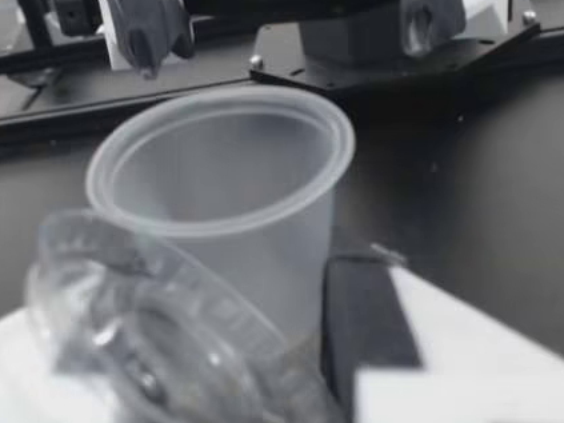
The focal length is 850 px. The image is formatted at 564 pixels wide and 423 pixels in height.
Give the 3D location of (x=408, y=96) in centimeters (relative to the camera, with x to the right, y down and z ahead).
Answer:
(8.5, -7.7, 58.3)

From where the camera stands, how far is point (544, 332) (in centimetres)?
35.8

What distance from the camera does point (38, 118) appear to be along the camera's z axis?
67.0 centimetres

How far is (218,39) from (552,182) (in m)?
0.420

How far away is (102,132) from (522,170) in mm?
329

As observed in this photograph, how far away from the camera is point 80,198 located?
0.562 m

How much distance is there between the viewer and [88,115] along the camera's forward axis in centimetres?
66.0

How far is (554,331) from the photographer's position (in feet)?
1.174

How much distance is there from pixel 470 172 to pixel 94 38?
1.514 ft

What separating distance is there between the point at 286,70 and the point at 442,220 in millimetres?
211

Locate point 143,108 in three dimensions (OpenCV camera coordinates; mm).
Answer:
(-107, -79, 654)

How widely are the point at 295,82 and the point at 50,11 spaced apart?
1.091 ft

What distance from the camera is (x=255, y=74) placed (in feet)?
2.054

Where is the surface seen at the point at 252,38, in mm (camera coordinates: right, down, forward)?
(-27, -157, 782)

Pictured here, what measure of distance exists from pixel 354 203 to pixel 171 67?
32.9 cm

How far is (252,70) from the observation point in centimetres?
62.6

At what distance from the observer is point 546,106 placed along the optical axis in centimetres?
54.2

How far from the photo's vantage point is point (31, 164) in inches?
24.87
